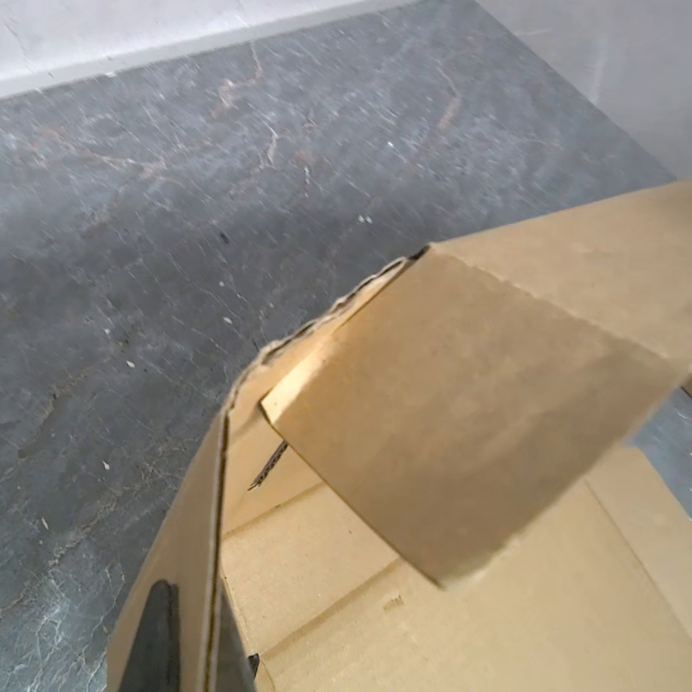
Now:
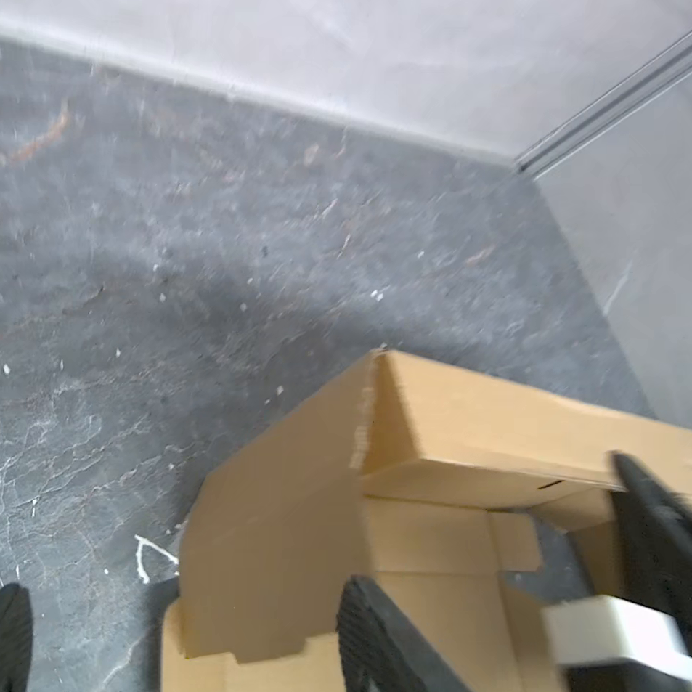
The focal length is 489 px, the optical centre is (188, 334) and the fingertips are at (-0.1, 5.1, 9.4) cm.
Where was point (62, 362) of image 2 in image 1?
[44, 520]
